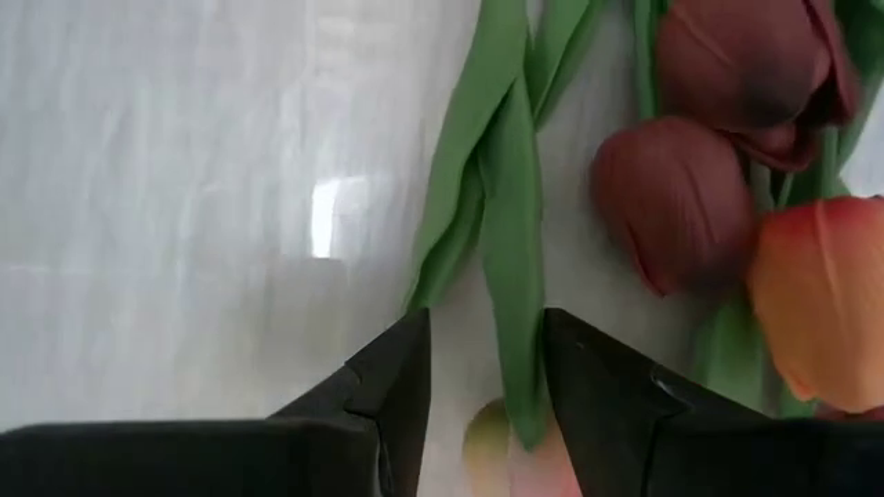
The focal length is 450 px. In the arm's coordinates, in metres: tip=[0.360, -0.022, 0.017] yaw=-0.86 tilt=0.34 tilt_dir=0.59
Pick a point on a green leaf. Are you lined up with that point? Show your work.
Green leaf: at (510, 262)
Spot straight below the gripper: (479, 319)
Gap right in the picture ≈ 0.006 m
Gap up in the picture ≈ 0.016 m
Picture right, in the arm's axes = (cos(yaw), sin(yaw)) = (cos(-0.86), sin(-0.86)) = (0.652, -0.758)
Picture up, in the arm's axes = (-sin(yaw), cos(yaw)) = (0.758, 0.652)
Move = gap right × picture right + gap up × picture up = 0.006 × (0.652, -0.758) + 0.016 × (0.758, 0.652) = (0.016, 0.006) m
New position = tip + move = (0.360, -0.022) + (0.016, 0.006) = (0.376, -0.016) m
Length of the move = √(0.016² + 0.006²) = 0.017 m
Lined up (within 0.02 m)? 0.017 < 0.02, so yes
